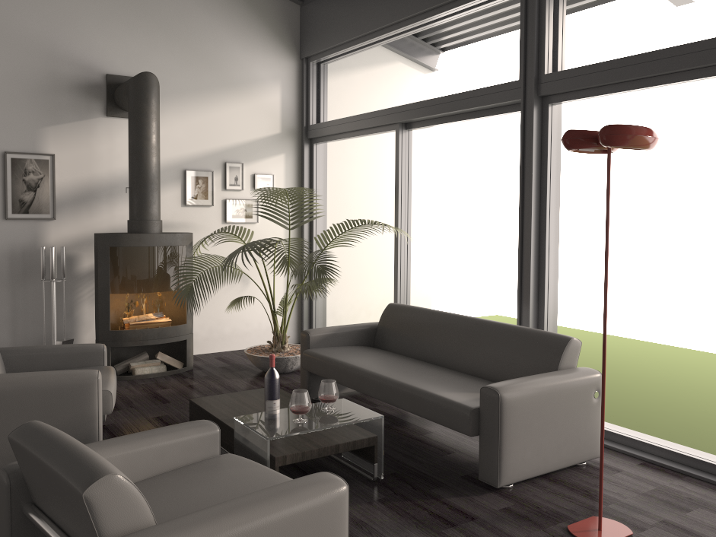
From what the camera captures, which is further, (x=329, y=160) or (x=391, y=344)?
(x=329, y=160)

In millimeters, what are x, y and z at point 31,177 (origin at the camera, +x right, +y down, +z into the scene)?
(-2825, -787, 5801)

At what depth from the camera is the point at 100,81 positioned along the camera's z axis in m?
6.06

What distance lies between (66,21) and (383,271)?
4196 millimetres

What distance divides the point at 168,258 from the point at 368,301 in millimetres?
2757

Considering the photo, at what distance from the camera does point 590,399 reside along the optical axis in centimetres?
380

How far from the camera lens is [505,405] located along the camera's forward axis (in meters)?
3.43

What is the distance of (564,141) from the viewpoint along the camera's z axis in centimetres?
291

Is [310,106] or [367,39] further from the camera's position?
[310,106]

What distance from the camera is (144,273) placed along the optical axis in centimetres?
569

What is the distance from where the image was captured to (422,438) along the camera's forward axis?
4.30 m

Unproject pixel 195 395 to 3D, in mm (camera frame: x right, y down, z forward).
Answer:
(-1260, 983, 5271)

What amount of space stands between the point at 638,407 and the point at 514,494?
2033 millimetres

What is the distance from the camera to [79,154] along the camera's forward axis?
19.7ft

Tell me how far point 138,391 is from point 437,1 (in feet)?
12.8

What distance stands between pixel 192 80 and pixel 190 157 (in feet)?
2.46

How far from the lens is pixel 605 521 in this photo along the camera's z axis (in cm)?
315

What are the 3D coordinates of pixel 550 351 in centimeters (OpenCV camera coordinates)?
(112, 48, 395)

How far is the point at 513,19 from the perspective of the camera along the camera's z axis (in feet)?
22.9

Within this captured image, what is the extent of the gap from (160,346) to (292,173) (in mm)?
2297

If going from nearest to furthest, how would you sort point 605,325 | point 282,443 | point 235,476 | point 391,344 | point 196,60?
point 235,476 → point 605,325 → point 282,443 → point 391,344 → point 196,60

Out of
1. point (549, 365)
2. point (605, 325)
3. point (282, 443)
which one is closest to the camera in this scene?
point (605, 325)

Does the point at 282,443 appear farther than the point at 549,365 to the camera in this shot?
No
